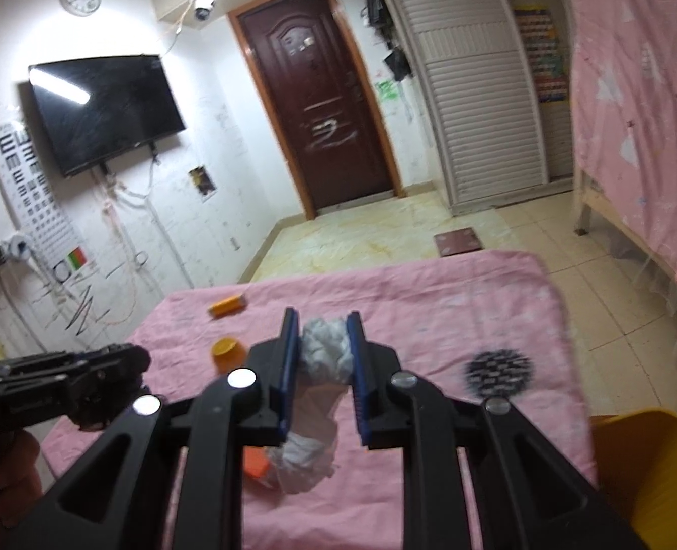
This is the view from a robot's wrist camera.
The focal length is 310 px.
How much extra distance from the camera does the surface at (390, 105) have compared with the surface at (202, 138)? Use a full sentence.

Seen from the camera, the surface at (390, 105) lies further off than the surface at (202, 138) by about 30 cm.

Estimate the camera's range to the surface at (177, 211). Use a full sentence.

From the lens, the surface at (177, 211) is about 156 cm away.

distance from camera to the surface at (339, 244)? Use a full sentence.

The distance from the camera to the surface at (339, 244) comes out to 225 cm.

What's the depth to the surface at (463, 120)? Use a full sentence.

The surface at (463, 120) appears at a camera distance of 165 cm.

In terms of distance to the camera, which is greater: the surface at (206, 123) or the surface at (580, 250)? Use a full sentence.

Between the surface at (206, 123) and the surface at (580, 250), the object deeper in the scene is the surface at (206, 123).

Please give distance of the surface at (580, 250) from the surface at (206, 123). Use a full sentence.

A straight line from the surface at (580, 250) to the surface at (206, 123) would be 256 cm long.

